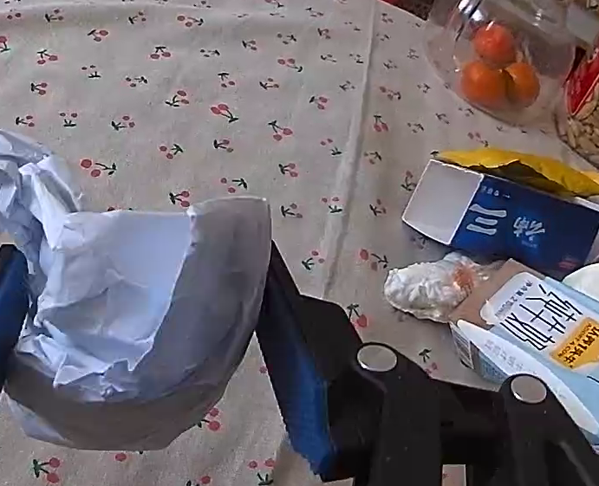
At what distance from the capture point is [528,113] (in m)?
0.441

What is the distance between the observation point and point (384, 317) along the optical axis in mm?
278

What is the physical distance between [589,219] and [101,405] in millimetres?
287

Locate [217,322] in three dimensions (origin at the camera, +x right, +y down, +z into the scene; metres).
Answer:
(-0.015, 0.015, 0.101)

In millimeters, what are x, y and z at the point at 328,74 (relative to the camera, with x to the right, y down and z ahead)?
(24, -119, 374)

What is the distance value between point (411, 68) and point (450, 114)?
0.178 feet

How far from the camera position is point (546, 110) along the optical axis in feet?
1.523

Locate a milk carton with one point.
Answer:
(574, 351)

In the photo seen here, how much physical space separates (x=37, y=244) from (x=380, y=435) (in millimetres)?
81

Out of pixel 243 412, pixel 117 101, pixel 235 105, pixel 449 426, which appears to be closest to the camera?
pixel 449 426

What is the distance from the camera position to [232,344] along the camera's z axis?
0.104 m

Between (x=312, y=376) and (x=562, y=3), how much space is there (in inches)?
16.24

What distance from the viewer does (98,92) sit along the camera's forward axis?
29.9cm

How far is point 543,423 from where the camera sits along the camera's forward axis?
77mm

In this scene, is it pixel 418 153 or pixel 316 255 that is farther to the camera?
pixel 418 153

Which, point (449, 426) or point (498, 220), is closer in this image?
point (449, 426)

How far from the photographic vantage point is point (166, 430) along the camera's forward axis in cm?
10.5

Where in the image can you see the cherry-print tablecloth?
(62, 39)

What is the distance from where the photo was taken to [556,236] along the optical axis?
28.5 centimetres

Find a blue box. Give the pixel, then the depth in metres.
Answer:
(504,217), 0.273 metres
